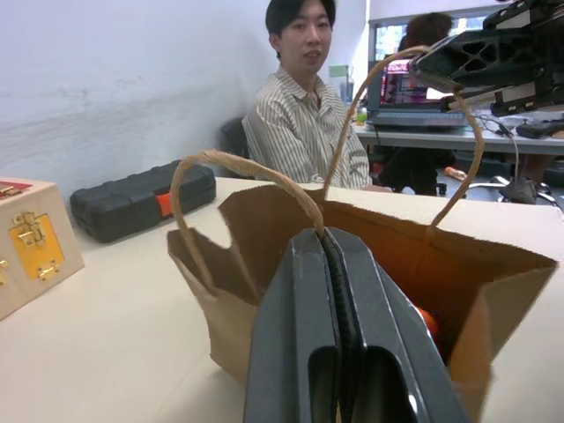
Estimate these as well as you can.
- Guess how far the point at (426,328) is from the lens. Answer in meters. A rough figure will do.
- The distance from the camera to the point at (426,328) is 0.06 meters.
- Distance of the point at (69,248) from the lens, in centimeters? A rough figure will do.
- The point at (69,248) lies at roughly 49 centimeters from the camera.
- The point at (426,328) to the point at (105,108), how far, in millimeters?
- A straight line from the point at (426,328) to the point at (105,108) would be 805 millimeters long.
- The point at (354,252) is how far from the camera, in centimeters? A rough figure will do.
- The distance between the lens and the point at (354,252) is 8 centimeters.
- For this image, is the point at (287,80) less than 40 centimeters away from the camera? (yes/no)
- no
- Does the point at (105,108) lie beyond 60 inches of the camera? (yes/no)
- no
